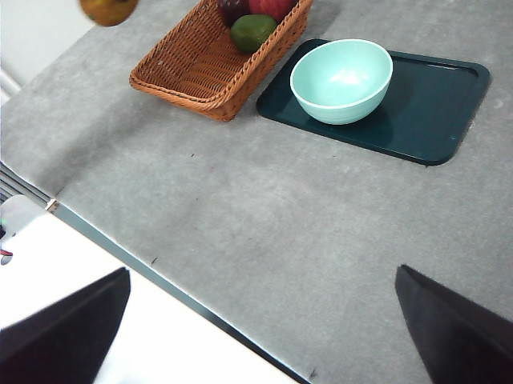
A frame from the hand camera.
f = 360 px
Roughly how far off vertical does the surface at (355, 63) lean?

27 deg

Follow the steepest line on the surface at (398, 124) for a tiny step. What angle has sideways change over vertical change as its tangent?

88 deg

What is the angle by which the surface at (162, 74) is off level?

73 deg

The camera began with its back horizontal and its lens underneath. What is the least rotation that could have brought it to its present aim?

37 deg

